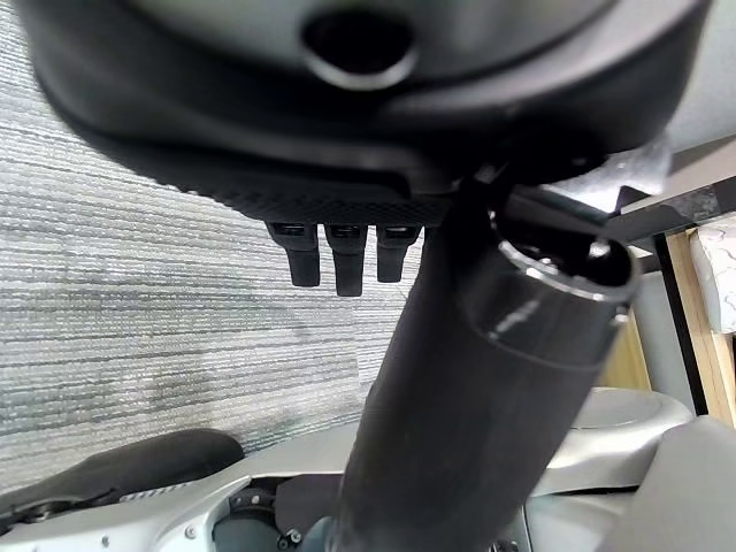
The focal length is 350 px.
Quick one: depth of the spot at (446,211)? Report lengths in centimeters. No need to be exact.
About 8 cm
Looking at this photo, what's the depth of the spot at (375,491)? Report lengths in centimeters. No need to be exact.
About 8 cm
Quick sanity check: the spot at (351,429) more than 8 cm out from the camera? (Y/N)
Y
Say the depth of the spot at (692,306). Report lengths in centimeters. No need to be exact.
About 27 cm
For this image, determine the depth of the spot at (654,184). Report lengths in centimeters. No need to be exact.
About 6 cm
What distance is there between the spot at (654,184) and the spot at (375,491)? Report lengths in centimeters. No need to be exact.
About 9 cm
